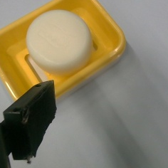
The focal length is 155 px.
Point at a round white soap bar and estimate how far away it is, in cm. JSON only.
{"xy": [59, 40], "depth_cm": 14.8}
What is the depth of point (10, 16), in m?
0.204
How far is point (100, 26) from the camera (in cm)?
18.4
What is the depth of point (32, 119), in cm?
6.9
